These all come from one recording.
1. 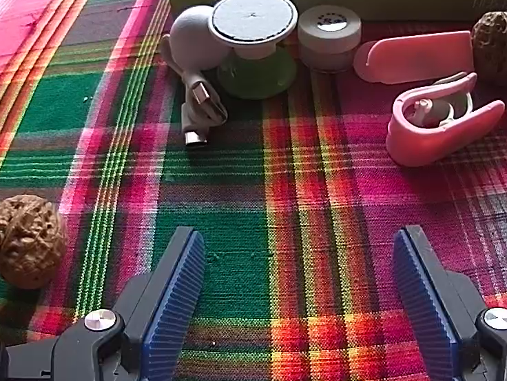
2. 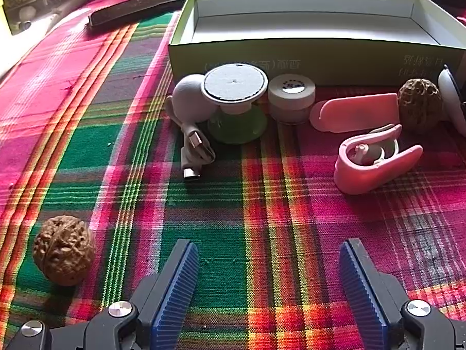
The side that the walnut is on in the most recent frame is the right.
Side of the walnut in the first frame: right.
